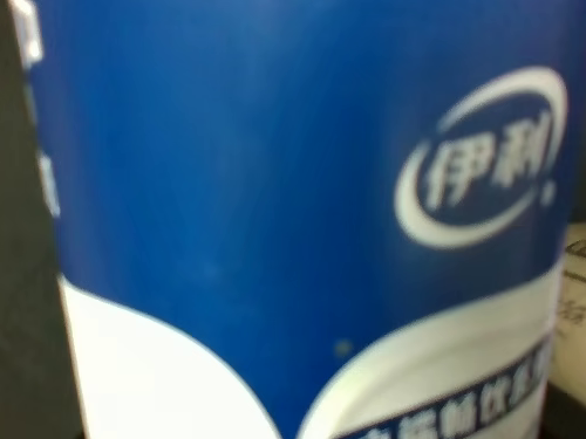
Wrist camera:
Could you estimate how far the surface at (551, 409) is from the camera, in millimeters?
327 mm.
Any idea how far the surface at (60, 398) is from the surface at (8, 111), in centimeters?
12.4 cm.
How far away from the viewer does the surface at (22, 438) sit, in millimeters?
303 mm.
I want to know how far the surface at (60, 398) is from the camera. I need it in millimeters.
304 mm.
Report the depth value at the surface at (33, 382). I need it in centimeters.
30.3 cm.
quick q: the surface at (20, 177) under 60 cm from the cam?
Yes.
